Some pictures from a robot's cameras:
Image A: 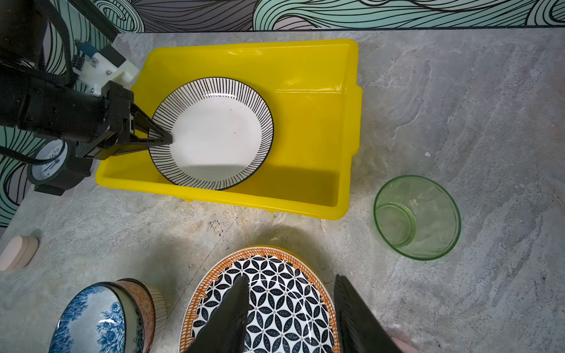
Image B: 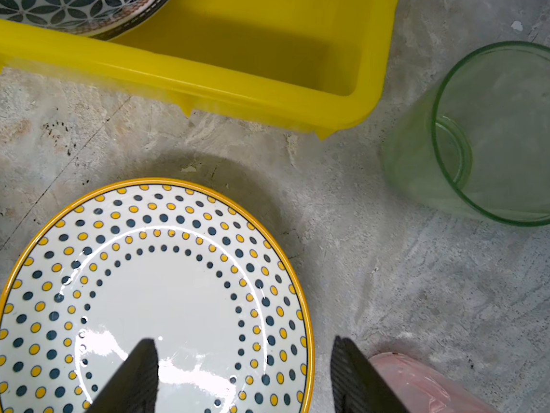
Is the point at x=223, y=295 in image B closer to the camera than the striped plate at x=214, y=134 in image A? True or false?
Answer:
True.
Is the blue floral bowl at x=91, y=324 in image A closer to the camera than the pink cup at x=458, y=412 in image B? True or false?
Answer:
False.
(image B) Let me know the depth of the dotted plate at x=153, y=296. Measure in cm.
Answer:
23.3 centimeters.
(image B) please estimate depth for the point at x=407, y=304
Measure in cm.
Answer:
25.3 centimeters.
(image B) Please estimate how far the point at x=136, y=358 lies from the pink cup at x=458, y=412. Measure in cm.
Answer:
14.9 centimeters.
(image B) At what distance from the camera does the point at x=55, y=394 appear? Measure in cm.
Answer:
22.3 centimeters.
